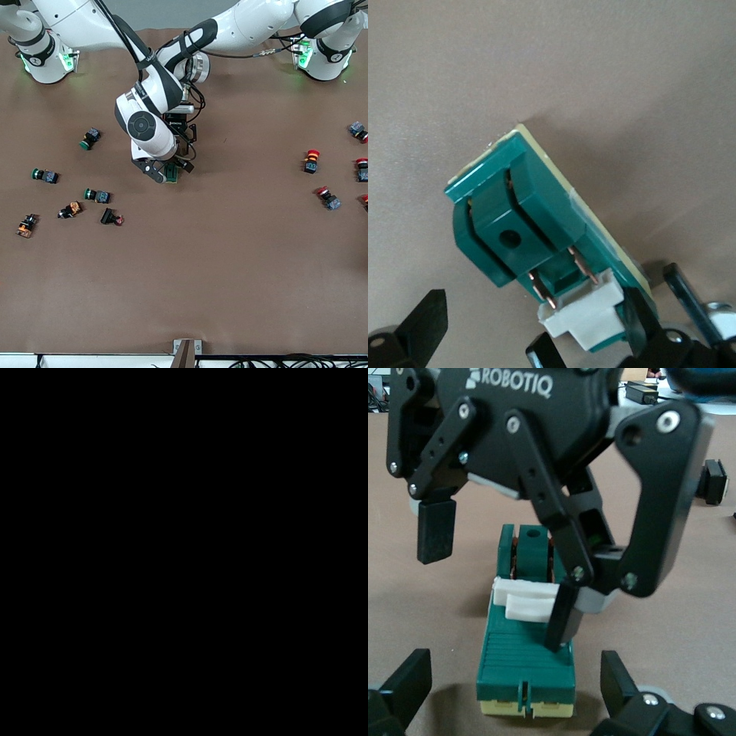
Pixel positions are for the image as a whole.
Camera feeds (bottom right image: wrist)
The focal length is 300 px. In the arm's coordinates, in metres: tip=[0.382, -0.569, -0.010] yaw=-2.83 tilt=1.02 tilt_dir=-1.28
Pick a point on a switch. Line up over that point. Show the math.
Switch: at (526, 656)
Spot straight below the gripper: (516, 667)
Gap right in the image ≈ 0.006 m
Gap up in the image ≈ -0.014 m (as if seen from straight overhead; perspective puts the point's pixel above the landing spot)
Image right, in the arm's axes = (cos(yaw), sin(yaw)) = (cos(-2.83), sin(-2.83)) = (-0.952, -0.307)
Image up, in the arm's axes = (-sin(yaw), cos(yaw)) = (0.307, -0.952)
Move = gap right * image right + gap up * image up = 0.006 * (-0.952, -0.307) + (-0.014) * (0.307, -0.952) = (-0.010, 0.011) m
Target = tip + move = (0.382, -0.569) + (-0.010, 0.011) = (0.372, -0.558) m
Length of the move = sqrt((-0.010)^2 + 0.011^2) = 0.015 m
Lined up to begin with (within 0.02 m)? 0.015 < 0.02, so yes
